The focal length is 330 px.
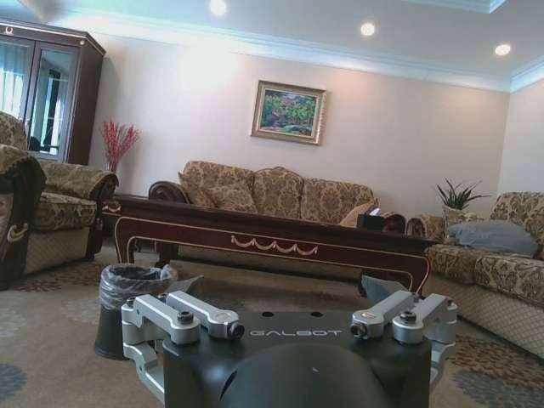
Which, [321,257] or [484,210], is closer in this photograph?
[321,257]

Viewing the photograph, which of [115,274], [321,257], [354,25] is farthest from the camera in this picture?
[354,25]

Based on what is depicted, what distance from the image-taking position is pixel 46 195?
5.970ft

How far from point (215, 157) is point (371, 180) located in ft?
5.96

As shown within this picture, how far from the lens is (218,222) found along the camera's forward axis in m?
1.72

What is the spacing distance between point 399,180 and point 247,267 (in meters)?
2.12

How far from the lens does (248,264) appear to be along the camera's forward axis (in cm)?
287.6

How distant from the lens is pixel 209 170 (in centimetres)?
349.8

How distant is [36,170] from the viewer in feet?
5.24

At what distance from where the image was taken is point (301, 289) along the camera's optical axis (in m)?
2.42

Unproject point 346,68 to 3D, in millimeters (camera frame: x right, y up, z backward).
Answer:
(912, 1600, -3849)

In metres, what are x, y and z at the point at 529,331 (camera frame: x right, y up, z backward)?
(1.249, -0.600, -1.572)

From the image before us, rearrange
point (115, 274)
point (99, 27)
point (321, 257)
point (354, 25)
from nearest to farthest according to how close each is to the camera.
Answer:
point (115, 274), point (321, 257), point (354, 25), point (99, 27)

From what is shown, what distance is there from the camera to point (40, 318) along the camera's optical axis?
4.252 ft

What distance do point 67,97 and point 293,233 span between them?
2967 mm

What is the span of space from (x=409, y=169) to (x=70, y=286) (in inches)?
138.25

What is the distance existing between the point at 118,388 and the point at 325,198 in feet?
9.28

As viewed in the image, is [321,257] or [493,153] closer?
[321,257]

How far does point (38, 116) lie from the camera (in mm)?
3391

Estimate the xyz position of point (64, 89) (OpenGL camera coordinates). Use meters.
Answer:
(-2.097, 1.201, -3.400)

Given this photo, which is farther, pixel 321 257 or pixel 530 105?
pixel 530 105

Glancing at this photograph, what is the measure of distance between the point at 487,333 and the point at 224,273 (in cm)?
176.7

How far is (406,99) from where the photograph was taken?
3864mm
